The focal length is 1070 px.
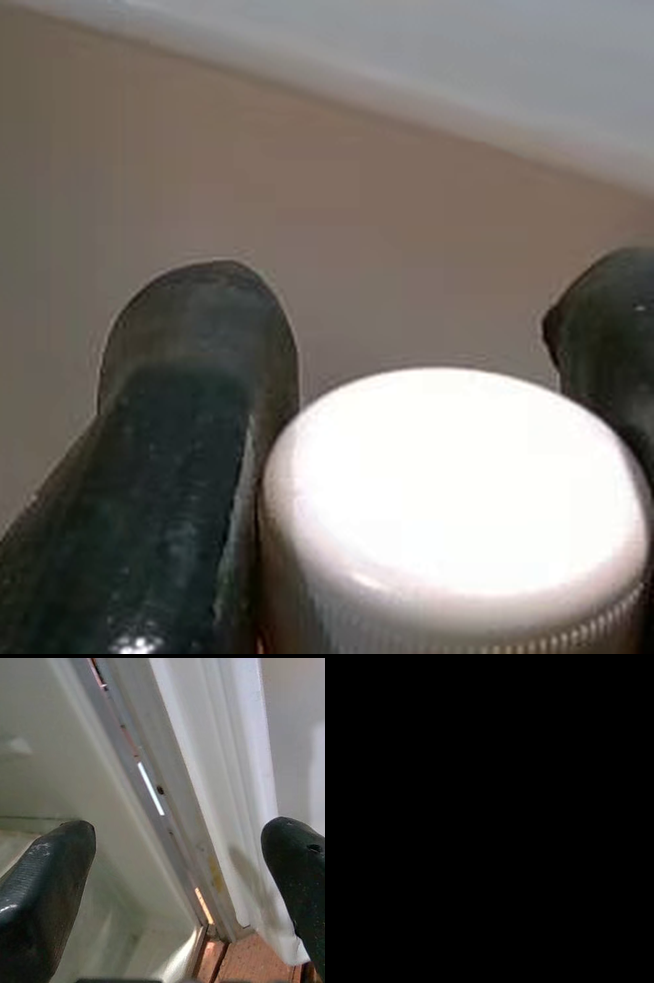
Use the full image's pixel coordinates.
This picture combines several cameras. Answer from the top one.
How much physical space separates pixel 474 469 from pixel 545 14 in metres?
0.177

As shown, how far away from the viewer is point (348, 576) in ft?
0.216

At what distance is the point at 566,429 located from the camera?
7.3 cm

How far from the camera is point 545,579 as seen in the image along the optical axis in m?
0.065

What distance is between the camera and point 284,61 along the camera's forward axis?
0.186m

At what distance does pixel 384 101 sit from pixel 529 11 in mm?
62

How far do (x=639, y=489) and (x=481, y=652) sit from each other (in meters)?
0.016

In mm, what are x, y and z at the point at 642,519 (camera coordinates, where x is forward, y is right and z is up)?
(69, 20, -12)

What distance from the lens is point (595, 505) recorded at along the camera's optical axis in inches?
2.70

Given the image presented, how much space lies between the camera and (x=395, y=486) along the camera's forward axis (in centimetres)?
6.9

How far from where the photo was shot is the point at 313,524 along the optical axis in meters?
0.067

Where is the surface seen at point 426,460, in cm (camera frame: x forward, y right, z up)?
(7.1, 0.7, -0.9)

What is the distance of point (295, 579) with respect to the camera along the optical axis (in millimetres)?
68
